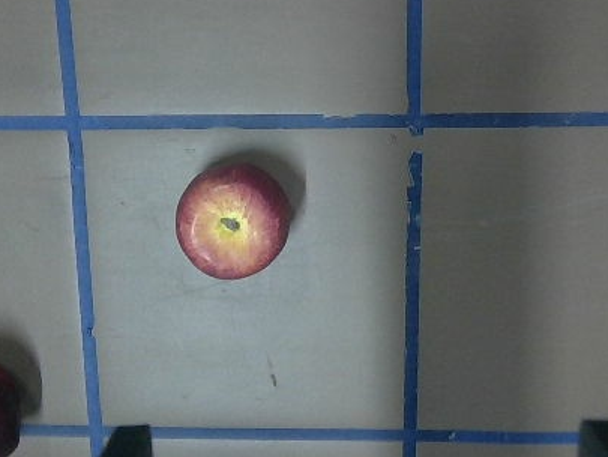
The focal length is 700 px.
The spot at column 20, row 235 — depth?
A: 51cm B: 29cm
A

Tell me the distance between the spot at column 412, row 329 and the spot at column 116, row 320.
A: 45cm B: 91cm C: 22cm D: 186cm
C

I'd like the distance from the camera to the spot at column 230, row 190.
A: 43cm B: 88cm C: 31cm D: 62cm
A

